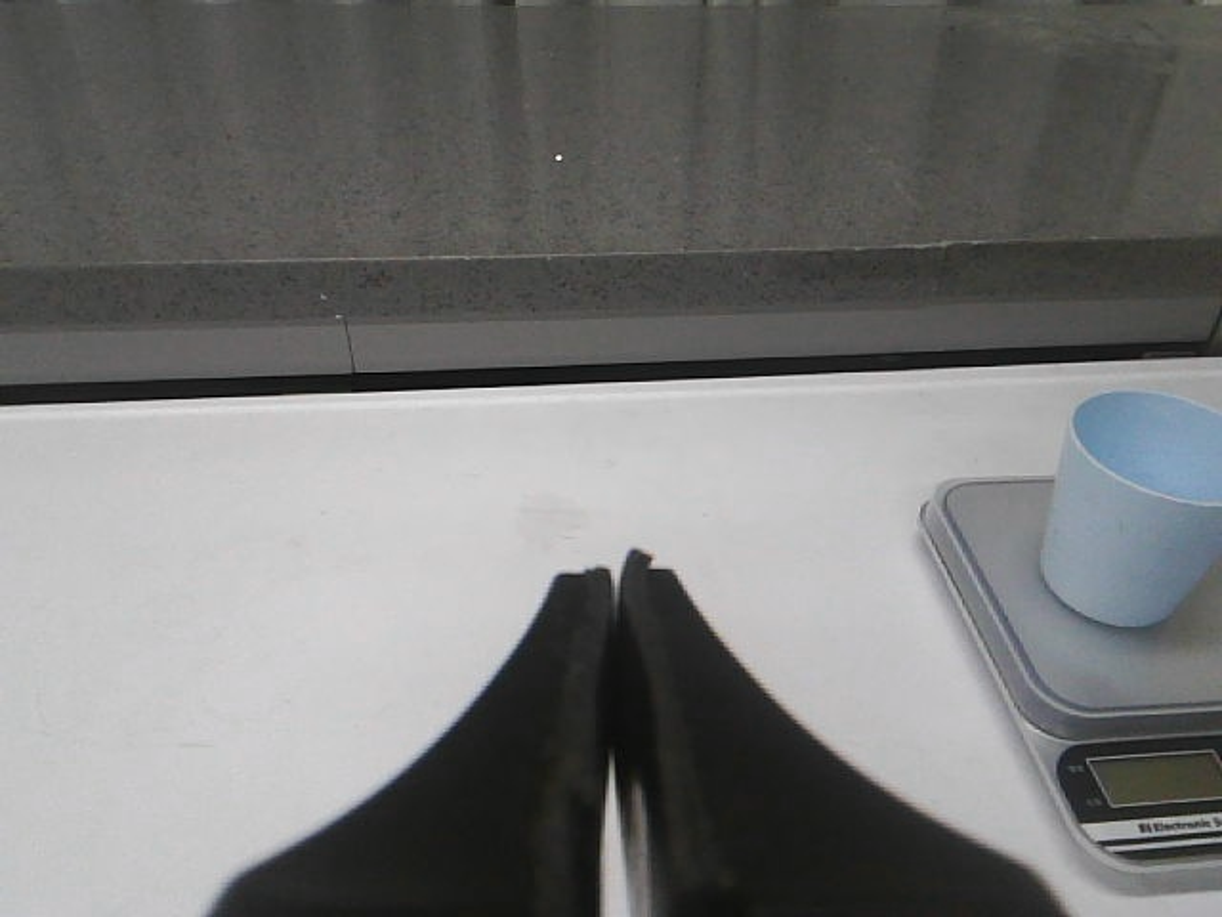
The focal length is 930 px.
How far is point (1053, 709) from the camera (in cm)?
38.0
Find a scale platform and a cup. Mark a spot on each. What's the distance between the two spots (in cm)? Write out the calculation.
Scale platform: pixel (1114, 705), depth ~ 37.8 cm
Cup: pixel (1135, 520), depth ~ 36.8 cm
Gap across the image ~ 7.5 cm
Depth gap = 37.8 - 36.8 = 1.0 cm
Straight-line distance = sqrt(gap across the image**2 + depth gap**2) = sqrt(7.5**2 + 1.0**2) = 7.6 cm
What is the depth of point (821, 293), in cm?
58.6
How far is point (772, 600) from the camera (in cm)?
46.7
